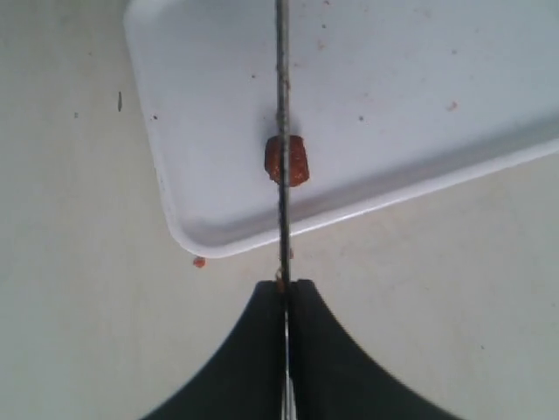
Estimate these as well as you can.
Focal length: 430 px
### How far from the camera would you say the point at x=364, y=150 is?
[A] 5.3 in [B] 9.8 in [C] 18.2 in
B

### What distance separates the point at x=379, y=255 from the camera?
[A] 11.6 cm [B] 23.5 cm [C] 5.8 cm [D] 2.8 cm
B

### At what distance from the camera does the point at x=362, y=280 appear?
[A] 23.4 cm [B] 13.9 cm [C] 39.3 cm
A

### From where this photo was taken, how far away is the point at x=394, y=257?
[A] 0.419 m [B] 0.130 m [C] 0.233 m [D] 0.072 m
C

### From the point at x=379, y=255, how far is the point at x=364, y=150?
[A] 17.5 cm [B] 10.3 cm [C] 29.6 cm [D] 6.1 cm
D

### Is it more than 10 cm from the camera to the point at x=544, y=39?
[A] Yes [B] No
A

